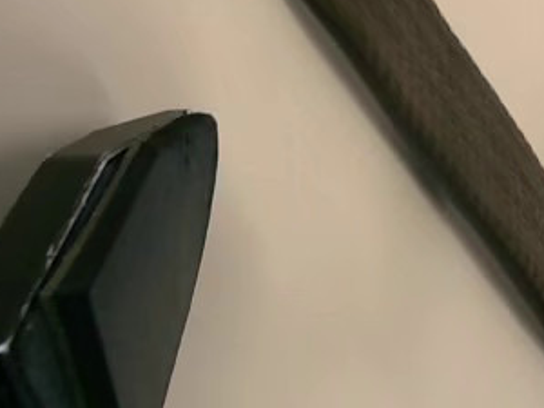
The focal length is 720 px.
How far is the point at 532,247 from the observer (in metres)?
0.180

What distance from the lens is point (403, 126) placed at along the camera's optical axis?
151 mm

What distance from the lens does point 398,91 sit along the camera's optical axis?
149 millimetres

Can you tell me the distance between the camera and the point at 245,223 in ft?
0.380

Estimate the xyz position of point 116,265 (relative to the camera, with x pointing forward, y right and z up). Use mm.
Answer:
(68, -14, -5)

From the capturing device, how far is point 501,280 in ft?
0.569

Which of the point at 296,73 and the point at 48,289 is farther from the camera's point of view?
the point at 296,73

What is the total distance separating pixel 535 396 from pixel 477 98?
0.076m

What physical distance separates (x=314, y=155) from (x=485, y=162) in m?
0.057

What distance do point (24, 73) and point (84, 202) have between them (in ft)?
0.105

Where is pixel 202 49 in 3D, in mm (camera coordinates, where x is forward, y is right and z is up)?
(114, -11, 24)

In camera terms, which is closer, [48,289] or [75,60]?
[48,289]

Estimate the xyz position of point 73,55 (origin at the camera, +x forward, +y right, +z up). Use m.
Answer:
(0.098, -0.026, 0.020)

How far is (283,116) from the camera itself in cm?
12.6

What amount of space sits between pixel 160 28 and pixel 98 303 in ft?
0.185

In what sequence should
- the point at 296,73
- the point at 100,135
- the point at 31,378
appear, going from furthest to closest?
1. the point at 296,73
2. the point at 100,135
3. the point at 31,378

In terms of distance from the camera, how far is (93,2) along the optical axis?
10.1 centimetres

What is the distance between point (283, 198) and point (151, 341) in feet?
0.168

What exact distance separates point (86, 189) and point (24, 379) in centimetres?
1.8

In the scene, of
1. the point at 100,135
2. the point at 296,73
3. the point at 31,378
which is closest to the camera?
the point at 31,378

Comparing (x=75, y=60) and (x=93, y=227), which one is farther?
(x=75, y=60)

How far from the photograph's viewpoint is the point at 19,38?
9.4 cm

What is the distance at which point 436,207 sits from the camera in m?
0.156
